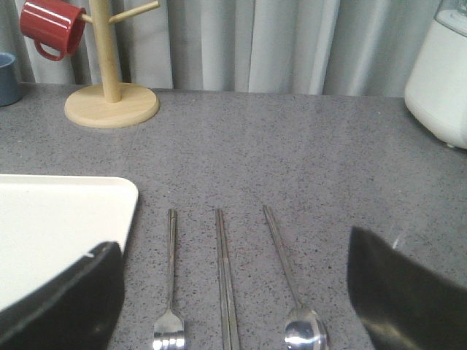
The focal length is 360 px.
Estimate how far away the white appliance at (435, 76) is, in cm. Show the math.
True size ≈ 17.9 cm
Endpoints: (435, 16), (435, 135)
Size in the image = 135 - 16 = 119 px
Depth = focal length × true size / size in the image = 360 × 17.9 / 119 = 54.2 cm
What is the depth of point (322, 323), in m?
0.32
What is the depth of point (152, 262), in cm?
35.4
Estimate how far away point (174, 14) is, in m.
0.62
